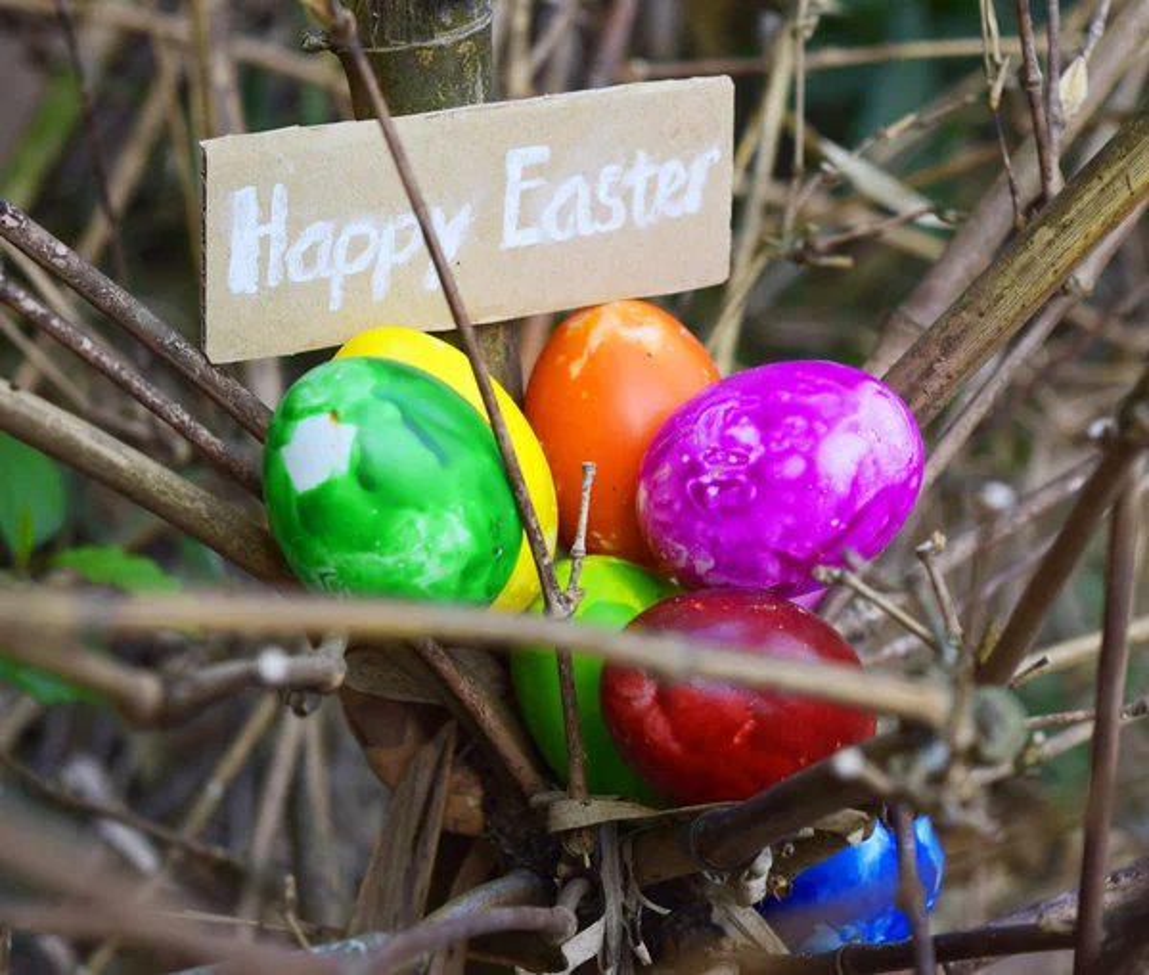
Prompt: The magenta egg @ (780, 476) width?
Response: 1.8 in

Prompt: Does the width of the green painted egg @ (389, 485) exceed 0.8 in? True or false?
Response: True

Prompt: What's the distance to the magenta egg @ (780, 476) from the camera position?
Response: 14.9 in

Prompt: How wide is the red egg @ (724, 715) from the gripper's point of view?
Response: 1.6 in

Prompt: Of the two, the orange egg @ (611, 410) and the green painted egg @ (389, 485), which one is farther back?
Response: The orange egg

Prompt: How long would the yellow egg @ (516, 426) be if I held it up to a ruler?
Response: 2.2 in

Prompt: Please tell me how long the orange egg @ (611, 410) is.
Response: 2.1 in

